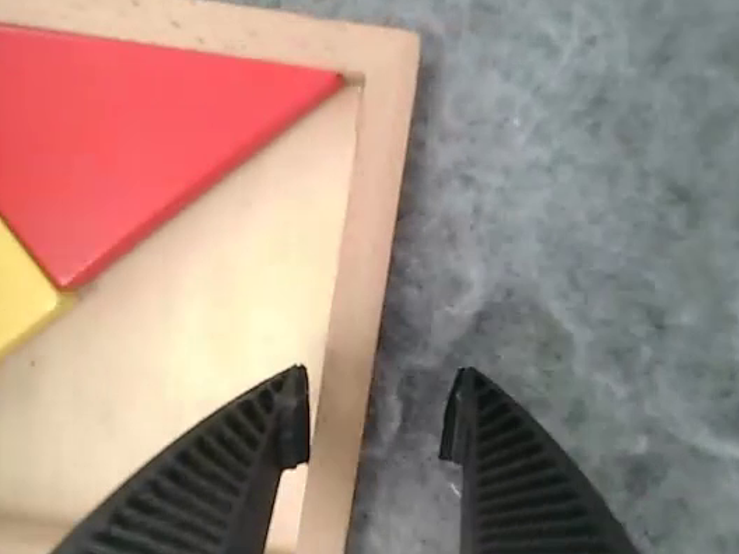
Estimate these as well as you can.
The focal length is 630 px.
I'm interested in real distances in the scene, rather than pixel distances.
### For the log: distance between the point at [517, 273] and the point at [195, 14]?
About 82 millimetres, straight-line.

### From this vantage point, how far off is the point at [686, 2]?
131 millimetres or so.

### Let me know the depth of the point at [31, 97].
The point at [31, 97] sits about 120 millimetres away.

### Say the depth of the point at [494, 39].
130 millimetres or so.

### How far is the point at [304, 66] from me, looking through this camera?
123 millimetres from the camera.

